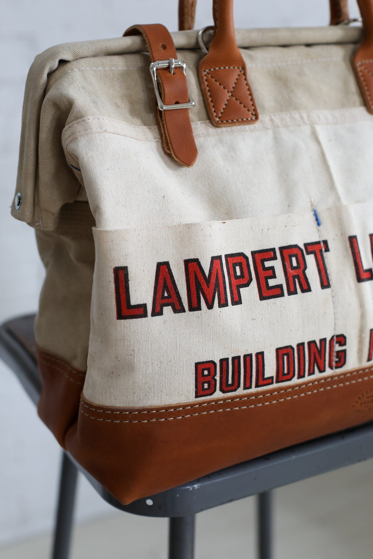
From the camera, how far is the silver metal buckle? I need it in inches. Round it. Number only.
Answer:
25
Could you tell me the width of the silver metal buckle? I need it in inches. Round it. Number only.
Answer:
1
